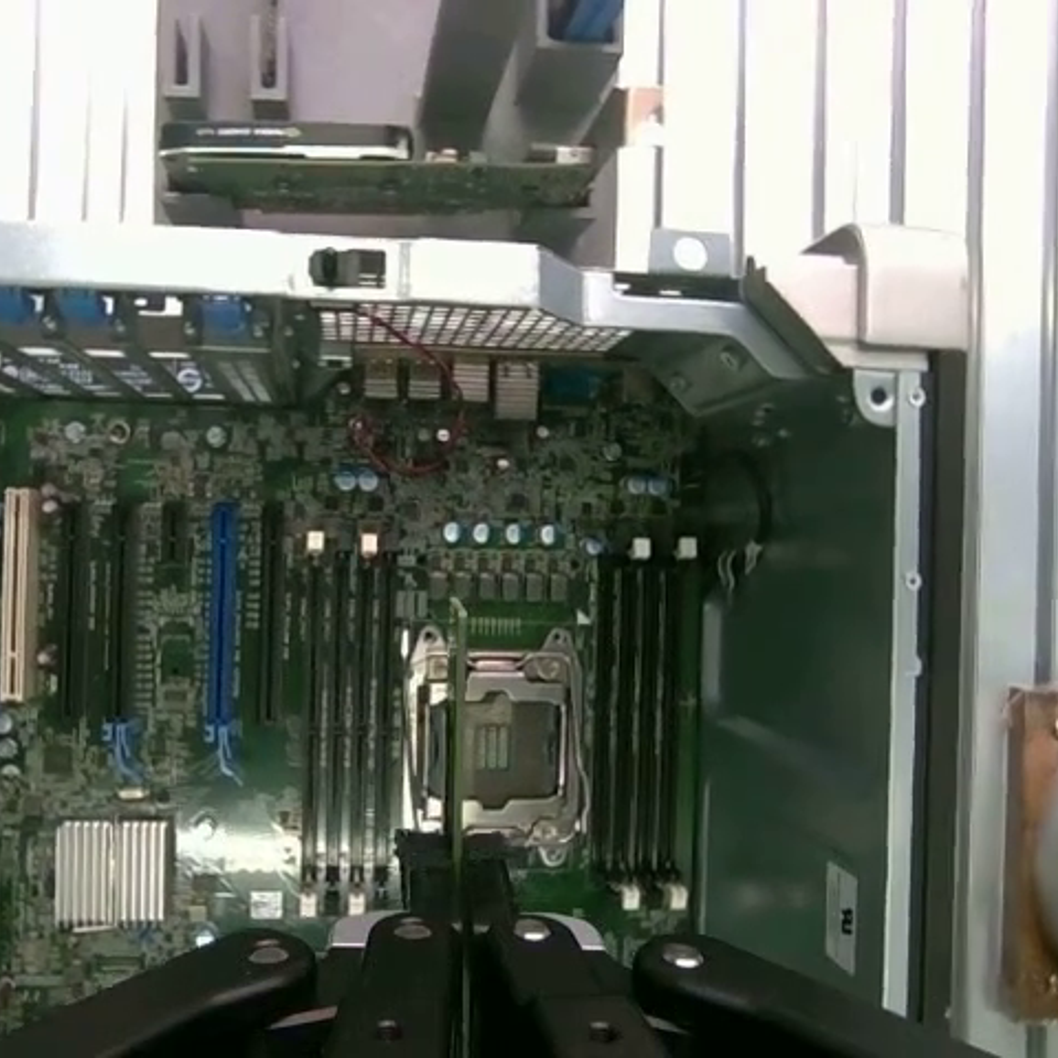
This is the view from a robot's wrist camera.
How wide do my fingers need to spread to hold the square silver processor at (111,865) (inches)? -> 1.8
The motherboard at (223,618) is how far from the camera (inches)? -> 14.1
How far does the square silver processor at (111,865) lie from the point of view of this shot (inches)? -> 14.0
